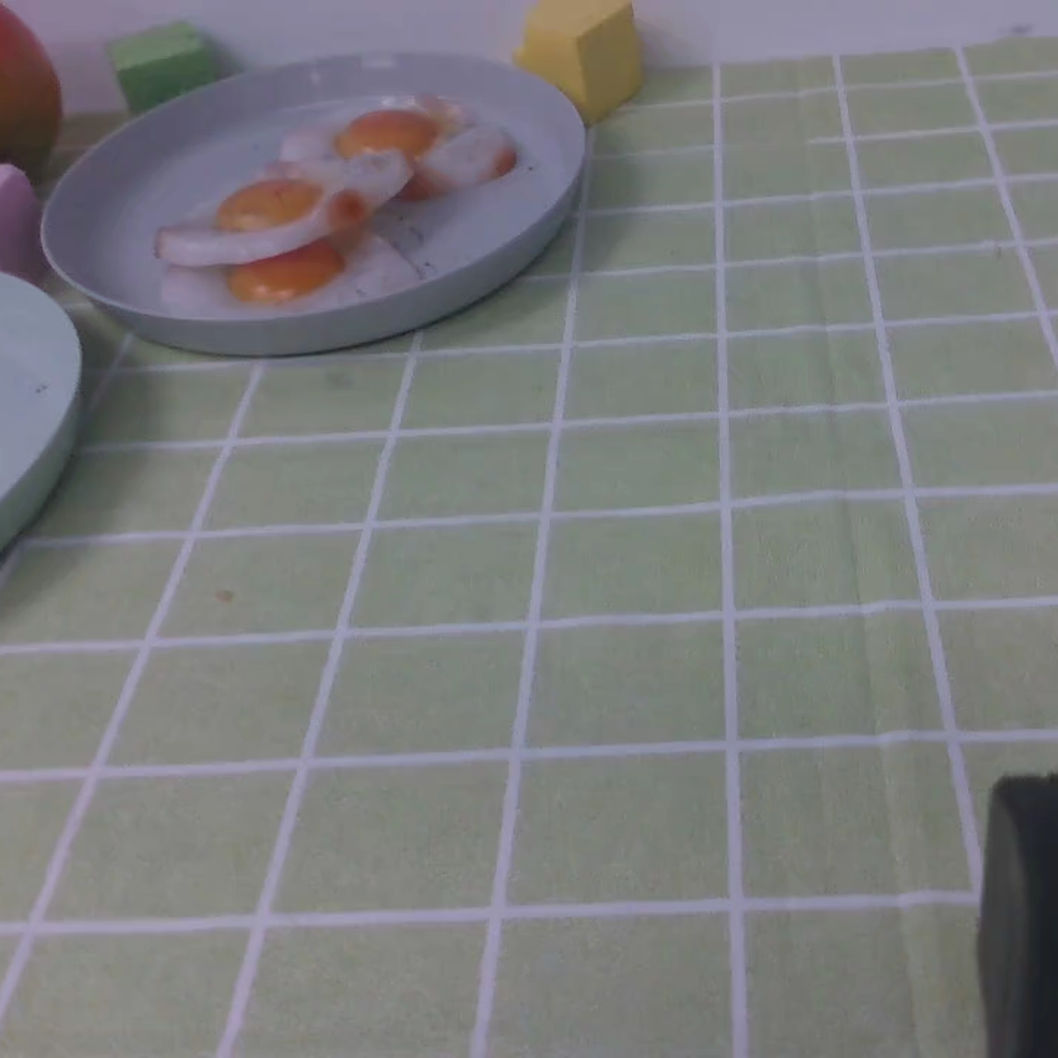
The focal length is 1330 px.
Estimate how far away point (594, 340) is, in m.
0.409
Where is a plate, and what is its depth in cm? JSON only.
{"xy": [197, 144], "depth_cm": 51.4}
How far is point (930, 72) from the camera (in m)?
0.518
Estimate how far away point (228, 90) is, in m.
0.520
